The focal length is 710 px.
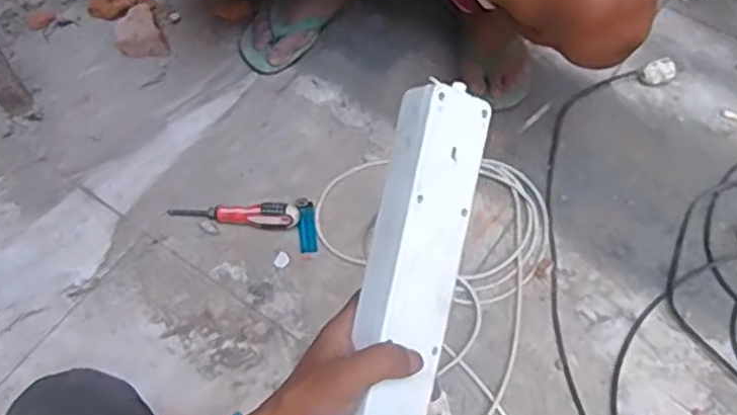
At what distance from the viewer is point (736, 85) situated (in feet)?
3.597

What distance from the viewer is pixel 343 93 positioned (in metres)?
1.081

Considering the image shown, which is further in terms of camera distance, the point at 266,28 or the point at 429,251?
the point at 266,28

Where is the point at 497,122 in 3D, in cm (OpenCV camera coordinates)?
(18.6, -12.2, 104.5)

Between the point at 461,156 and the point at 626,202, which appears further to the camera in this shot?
the point at 626,202

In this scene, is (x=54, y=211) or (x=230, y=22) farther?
(x=230, y=22)

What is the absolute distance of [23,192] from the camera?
986mm

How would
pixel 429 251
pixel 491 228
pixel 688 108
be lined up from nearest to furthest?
pixel 429 251, pixel 491 228, pixel 688 108

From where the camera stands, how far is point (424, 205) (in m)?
0.484

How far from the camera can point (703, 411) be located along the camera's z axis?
0.854m

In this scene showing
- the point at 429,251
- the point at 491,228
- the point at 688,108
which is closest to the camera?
the point at 429,251

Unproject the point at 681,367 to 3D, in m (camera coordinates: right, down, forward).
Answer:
(0.379, 0.195, 0.879)

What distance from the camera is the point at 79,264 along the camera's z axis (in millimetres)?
933

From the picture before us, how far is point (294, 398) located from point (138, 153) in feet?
2.184

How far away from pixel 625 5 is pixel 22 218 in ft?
2.638

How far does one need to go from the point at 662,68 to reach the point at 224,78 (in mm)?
651

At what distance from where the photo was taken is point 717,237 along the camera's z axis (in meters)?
0.966

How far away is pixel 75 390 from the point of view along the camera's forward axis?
0.500m

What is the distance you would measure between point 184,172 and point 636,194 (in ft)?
2.077

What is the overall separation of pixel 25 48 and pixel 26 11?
0.083 metres

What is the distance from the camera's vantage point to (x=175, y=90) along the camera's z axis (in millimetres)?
1079

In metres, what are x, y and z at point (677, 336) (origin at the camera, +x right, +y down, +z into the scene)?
(0.381, 0.160, 0.897)

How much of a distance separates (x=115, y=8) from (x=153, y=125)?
223 millimetres
